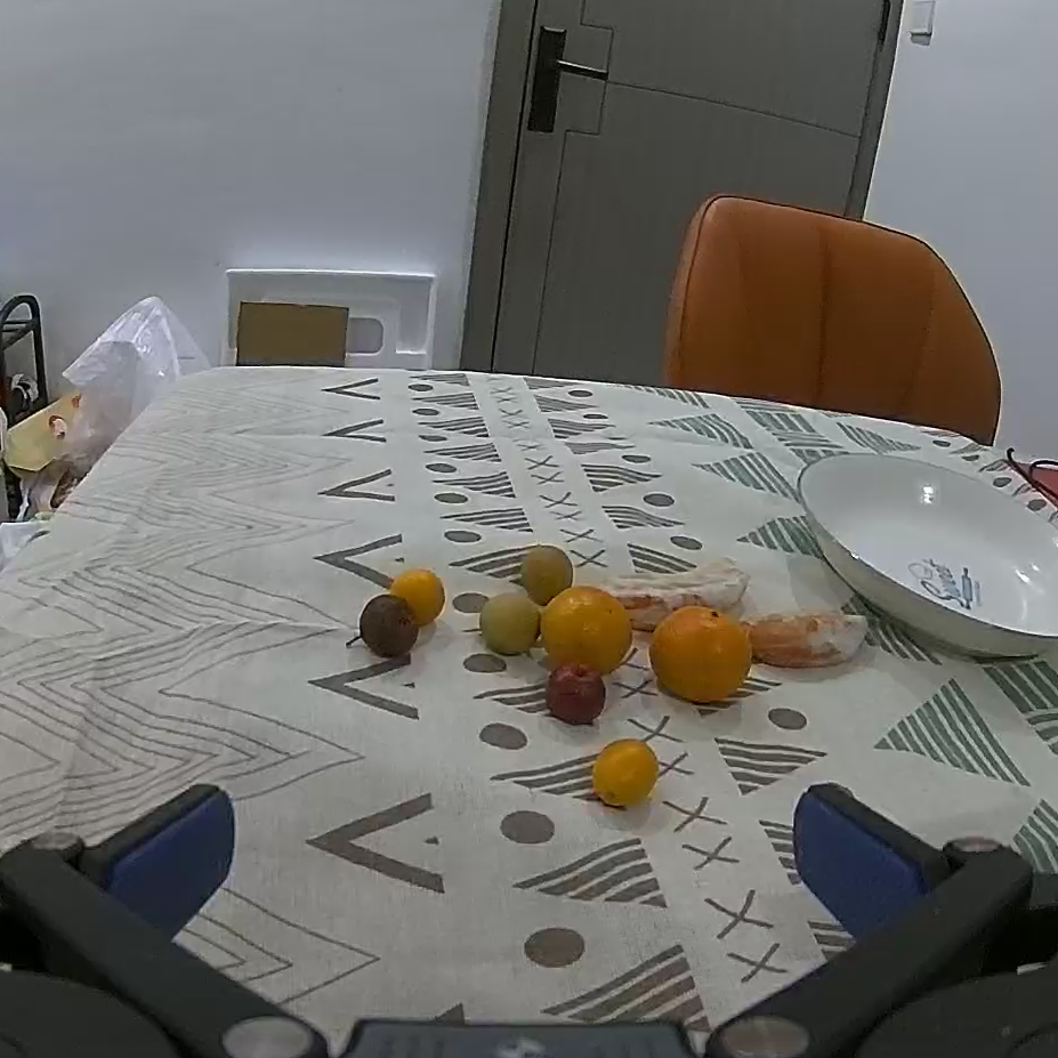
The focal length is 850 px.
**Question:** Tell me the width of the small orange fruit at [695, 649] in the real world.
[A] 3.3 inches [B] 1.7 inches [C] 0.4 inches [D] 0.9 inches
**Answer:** B

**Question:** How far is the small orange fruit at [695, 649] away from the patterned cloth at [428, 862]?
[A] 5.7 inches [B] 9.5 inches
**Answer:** A

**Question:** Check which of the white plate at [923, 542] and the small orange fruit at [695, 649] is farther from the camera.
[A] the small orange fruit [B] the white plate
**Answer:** B

